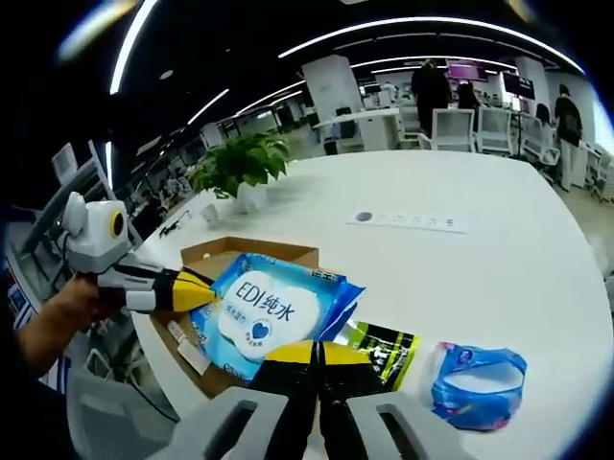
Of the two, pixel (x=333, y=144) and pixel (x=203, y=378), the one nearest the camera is pixel (x=203, y=378).
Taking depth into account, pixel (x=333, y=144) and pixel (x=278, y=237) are 3.7 metres apart.
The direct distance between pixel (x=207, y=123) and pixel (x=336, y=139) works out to 4.0 metres.
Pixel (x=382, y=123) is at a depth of 2.5 metres.
